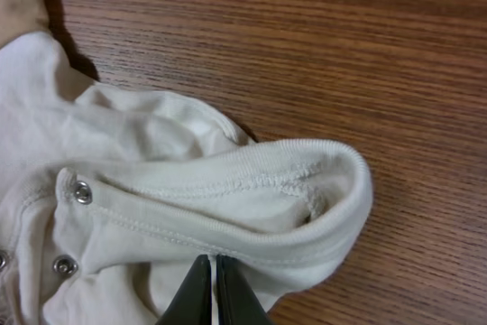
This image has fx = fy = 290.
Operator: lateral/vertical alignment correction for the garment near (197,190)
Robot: left 0.3 in and up 0.6 in
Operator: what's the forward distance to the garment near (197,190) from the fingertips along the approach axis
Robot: 1.0 in
